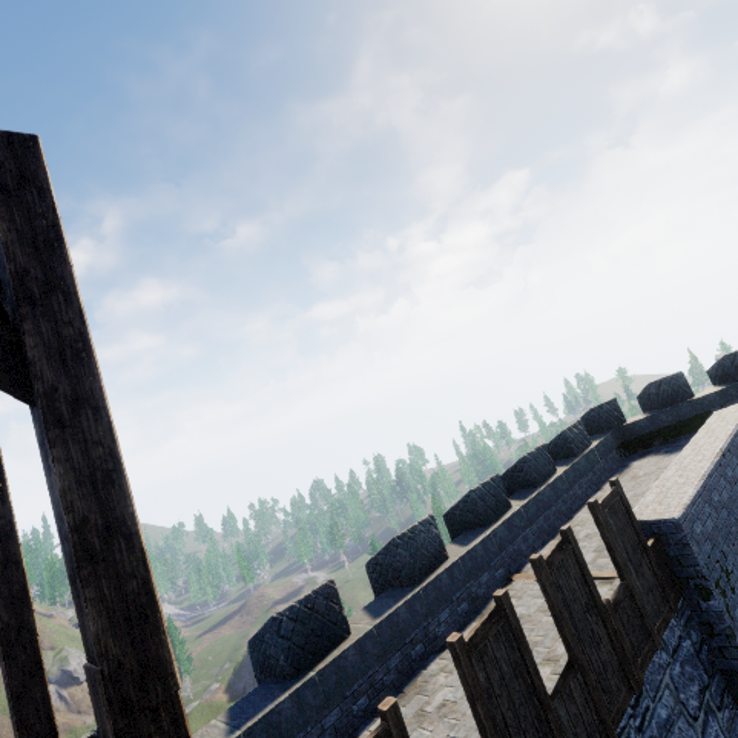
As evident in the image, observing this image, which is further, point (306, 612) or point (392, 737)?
point (306, 612)

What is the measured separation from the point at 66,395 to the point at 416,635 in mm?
8807

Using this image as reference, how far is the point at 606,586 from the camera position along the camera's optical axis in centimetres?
988

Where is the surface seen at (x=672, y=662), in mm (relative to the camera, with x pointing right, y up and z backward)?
(4634, -4446, -8287)

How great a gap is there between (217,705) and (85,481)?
299 feet

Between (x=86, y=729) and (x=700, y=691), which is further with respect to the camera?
(x=86, y=729)

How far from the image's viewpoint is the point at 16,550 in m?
5.30

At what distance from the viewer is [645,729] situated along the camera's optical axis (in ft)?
23.7

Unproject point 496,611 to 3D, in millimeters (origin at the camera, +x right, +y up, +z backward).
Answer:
(1433, -2742, -6016)

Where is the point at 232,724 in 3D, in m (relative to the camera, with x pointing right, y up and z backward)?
(-1.98, -5.01, -7.39)

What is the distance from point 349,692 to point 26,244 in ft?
27.3

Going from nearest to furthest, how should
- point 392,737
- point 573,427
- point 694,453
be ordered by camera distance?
point 392,737 < point 694,453 < point 573,427

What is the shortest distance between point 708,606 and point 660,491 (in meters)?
2.19

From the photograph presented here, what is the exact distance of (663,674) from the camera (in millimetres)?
7988

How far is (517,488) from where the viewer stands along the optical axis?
14839 millimetres

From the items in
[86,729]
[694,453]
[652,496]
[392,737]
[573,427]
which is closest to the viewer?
[392,737]

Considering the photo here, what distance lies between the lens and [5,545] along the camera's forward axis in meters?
5.25

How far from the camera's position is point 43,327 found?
8.44ft

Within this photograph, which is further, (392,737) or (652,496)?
(652,496)

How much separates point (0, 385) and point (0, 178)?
121 centimetres

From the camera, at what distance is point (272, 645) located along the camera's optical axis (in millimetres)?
8295

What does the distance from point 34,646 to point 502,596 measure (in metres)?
5.09

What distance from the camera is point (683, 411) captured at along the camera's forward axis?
740 inches
